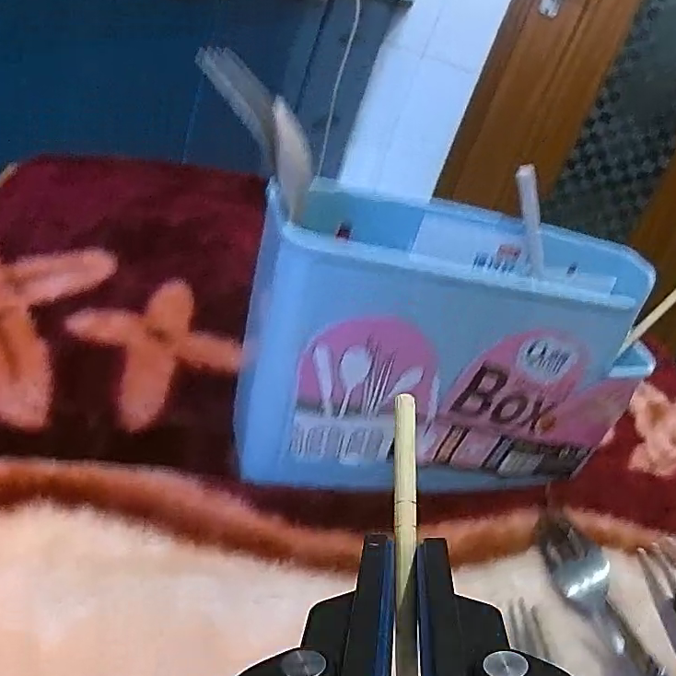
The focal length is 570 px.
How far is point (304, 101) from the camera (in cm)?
116.1
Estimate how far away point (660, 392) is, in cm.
41.0
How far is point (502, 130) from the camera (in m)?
1.328
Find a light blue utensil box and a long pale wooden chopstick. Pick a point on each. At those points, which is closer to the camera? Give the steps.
Light blue utensil box: at (378, 300), depth ≈ 18.6 cm
Long pale wooden chopstick: at (404, 412), depth ≈ 14.5 cm
Comparison: 14.5 < 18.6
Closer to the camera: long pale wooden chopstick
